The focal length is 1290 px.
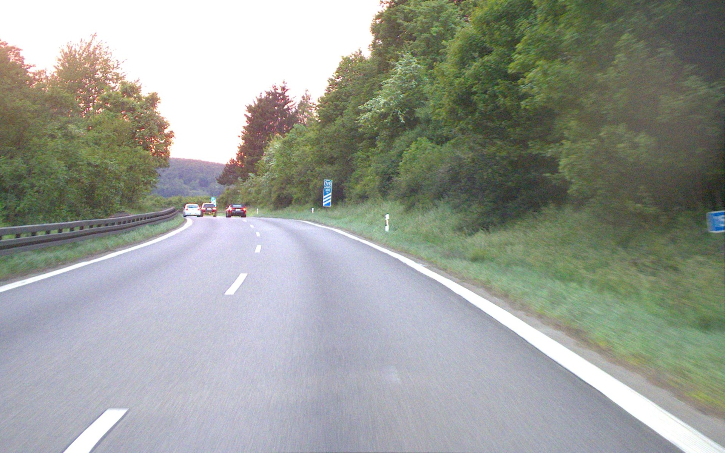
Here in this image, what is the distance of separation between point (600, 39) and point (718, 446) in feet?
55.5

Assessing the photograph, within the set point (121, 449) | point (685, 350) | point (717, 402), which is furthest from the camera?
point (685, 350)

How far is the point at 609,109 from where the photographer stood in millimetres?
24851

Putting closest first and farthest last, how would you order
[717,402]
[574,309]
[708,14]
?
[717,402], [574,309], [708,14]

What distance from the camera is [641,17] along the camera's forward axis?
24456 mm

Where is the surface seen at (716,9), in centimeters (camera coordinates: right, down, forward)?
(647, -383, 2346)

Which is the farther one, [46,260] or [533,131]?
[533,131]

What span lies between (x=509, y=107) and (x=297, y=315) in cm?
2141

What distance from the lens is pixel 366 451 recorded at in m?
7.88

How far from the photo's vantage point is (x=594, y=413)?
928 cm

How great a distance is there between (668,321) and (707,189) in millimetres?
12152

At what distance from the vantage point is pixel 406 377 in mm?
10965

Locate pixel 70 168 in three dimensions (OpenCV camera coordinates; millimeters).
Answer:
(-12558, -2316, 56099)

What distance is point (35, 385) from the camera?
1048 centimetres

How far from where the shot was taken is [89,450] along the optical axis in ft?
25.7

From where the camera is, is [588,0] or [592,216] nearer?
[588,0]

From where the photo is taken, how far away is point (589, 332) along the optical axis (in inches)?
579

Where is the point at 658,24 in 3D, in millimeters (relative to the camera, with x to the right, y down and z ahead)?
(5593, -3671, 24217)

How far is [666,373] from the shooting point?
11.2 m

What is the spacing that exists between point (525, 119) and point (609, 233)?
28.0 feet

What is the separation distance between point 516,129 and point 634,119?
514 inches

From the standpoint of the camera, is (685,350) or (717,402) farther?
(685,350)

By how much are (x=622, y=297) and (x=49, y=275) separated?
12700 millimetres
